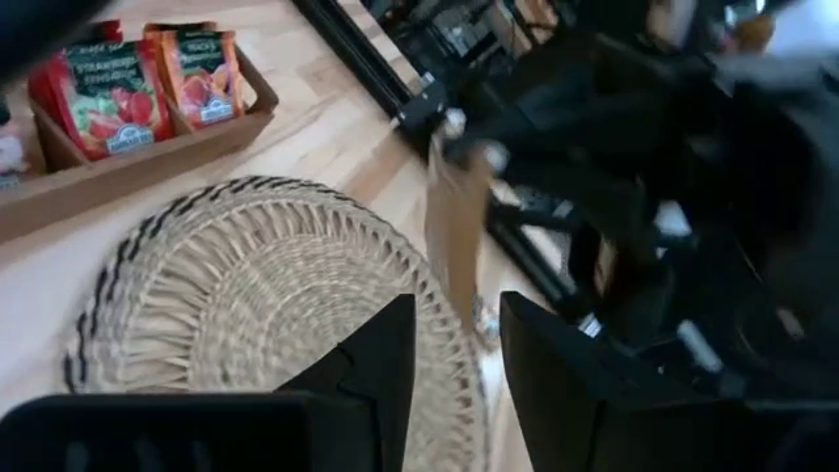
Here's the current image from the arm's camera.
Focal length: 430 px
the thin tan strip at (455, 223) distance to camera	17.0 cm.
